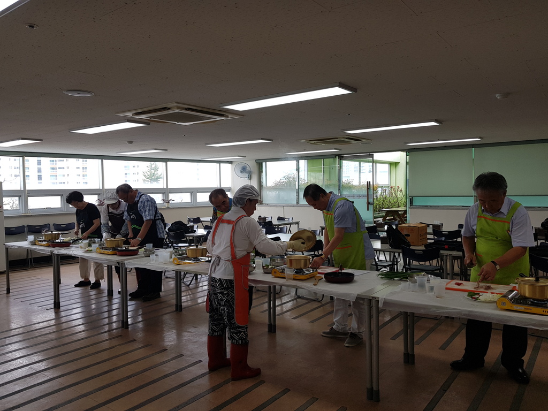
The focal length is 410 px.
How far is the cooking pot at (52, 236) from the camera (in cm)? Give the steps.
Endpoints: (43, 236), (60, 236)
Actual span ≈ 26.7 cm
Apparent span = 60 - 43 = 17 px
Distance = focal length × actual span / apparent span = 410 × 26.7 / 17 = 643.9 cm
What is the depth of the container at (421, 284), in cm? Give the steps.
Endpoints: (421, 275), (421, 292)
Actual span ≈ 12.5 cm
Apparent span = 292 - 275 = 17 px
Distance = focal length × actual span / apparent span = 410 × 12.5 / 17 = 301.5 cm
